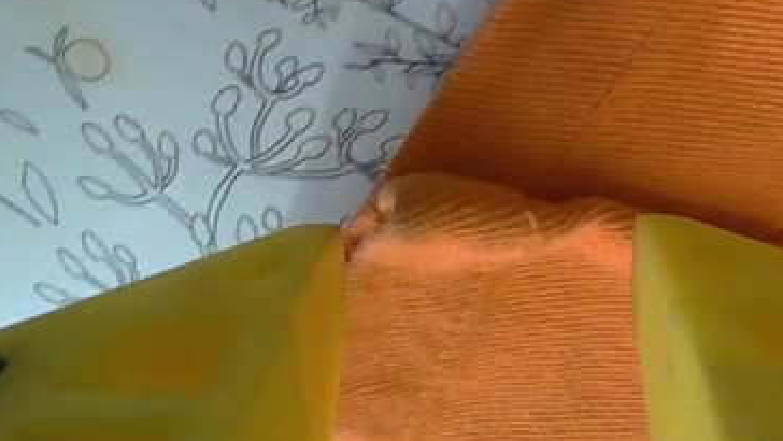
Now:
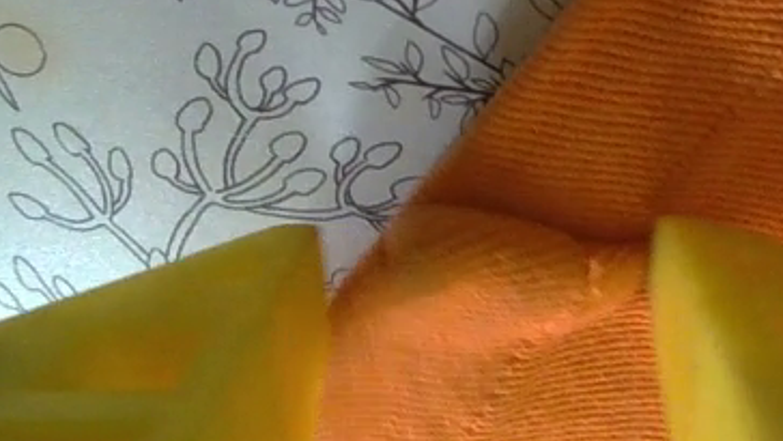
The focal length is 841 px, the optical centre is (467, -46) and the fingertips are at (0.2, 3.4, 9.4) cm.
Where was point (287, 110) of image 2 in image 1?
[298, 91]
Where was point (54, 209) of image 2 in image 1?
[115, 188]
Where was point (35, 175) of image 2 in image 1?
[100, 161]
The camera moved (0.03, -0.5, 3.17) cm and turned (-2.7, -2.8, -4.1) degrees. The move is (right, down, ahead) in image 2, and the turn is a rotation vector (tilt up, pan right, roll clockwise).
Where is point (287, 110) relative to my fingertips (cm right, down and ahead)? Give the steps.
Match in image 1: (298, 91)
Lens distortion: small
With the camera's turn undone = (298, 91) rotated by (2.7, 2.8, 4.1) degrees = (333, 39)
Disparity in y = 39 − 110 = -71 px
Pixels from centre = 39 − (-46) = 85 px
Depth = (focal length × move down − pixels from centre × move ahead) ÷ disparity = (841 × (-0.5) − 85 × 3.17) ÷ (-71) = (-420.5 − 269.45) ÷ (-71) = -689.95 ÷ (-71) = 9.7 cm
Right of the camera = (x − centre x) × depth ÷ focal length = (287 − 467) × 9.7 ÷ 841 = -2.1 cm
Down from the camera = (y − centre y) × depth ÷ focal length = (110 − (-46)) × 9.7 ÷ 841 = 1.8 cm
Offset = (right, down, depth) − fingertips = (-2.1, 1.8, 9.7) − (0.2, 3.4, 9.4) = (-2.3, -1.6, 0.3) cm
If I closed now, would that point be between the fingertips? maybe
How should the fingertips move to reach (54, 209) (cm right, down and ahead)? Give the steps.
Match in image 1: (115, 188)
Lens distortion: small
With the camera's turn undone = (115, 188) rotated by (2.7, 2.8, 4.1) degrees = (152, 118)
Disparity in x = 152 − 54 = 98 px
Pixels from centre = 152 − 467 = -315 px
Depth = (focal length × move right − pixels from centre × move ahead) ÷ disparity = (841 × 0.03 − (-315) × 3.17) ÷ 98 = (25.23 − (-998.55)) ÷ 98 = 1023.78 ÷ 98 = 10.4 cm
Right of the camera = (x − centre x) × depth ÷ focal length = (54 − 467) × 10.4 ÷ 841 = -5.1 cm
Down from the camera = (y − centre y) × depth ÷ focal length = (209 − (-46)) × 10.4 ÷ 841 = 3.2 cm
Offset = (right, down, depth) − fingertips = (-5.1, 3.2, 10.4) − (0.2, 3.4, 9.4) = (-5.3, -0.2, 1.0) cm
If I closed now, would that point be between the fingertips? no
